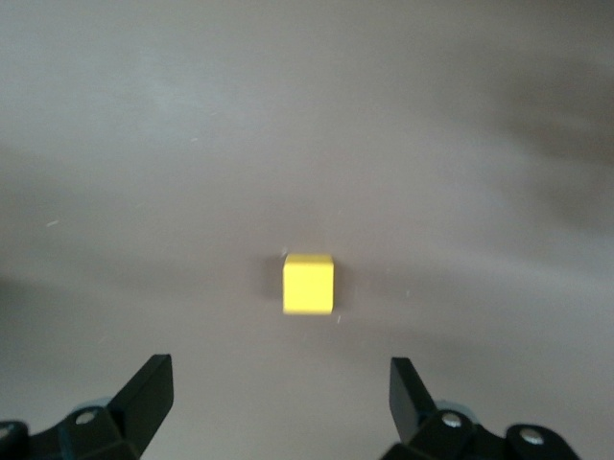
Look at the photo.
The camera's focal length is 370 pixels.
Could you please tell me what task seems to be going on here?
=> The gripper seems to be getting ready to pick something up from the surface.
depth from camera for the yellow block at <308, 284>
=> 37.2 cm
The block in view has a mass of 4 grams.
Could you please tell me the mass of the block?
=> 4 grams
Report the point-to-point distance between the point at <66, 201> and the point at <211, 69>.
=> 22.2 cm
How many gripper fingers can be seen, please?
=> Two gripper fingers can be seen.
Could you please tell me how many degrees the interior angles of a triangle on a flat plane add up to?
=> 180 degrees
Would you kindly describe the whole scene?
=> A small yellow block sits on a plain grey surface with soft shadows around it. The two black fingers of an open gripper reach in from the bottom corners of the view.
